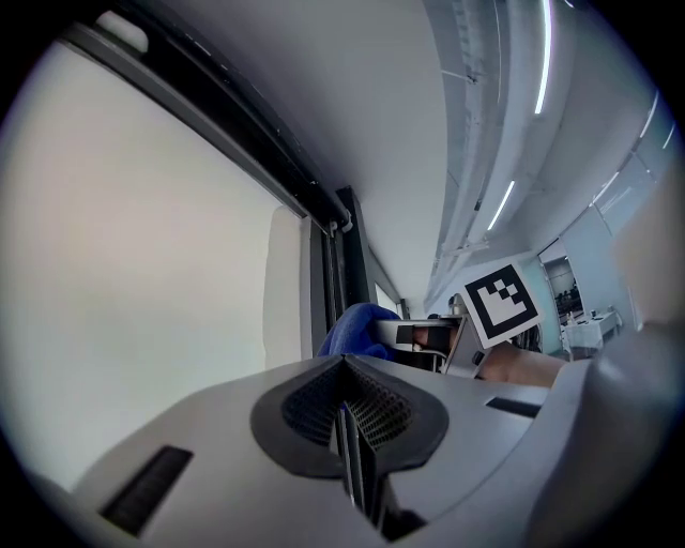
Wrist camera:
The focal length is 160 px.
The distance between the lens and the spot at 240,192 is 206 mm.
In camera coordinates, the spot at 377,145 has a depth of 279 mm.
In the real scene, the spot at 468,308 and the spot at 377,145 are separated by 342 mm, point to point.
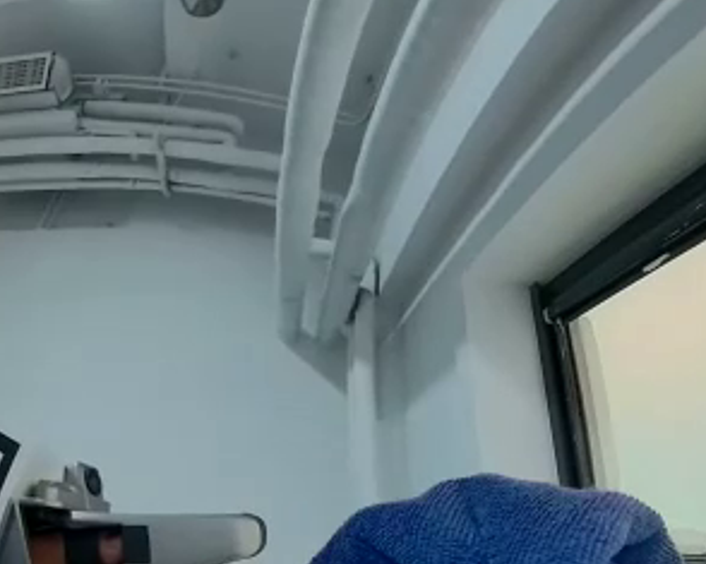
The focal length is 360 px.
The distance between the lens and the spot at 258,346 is 2065 mm.
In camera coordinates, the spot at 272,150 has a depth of 2489 mm.
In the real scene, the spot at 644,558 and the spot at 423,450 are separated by 1358 mm, point to point.
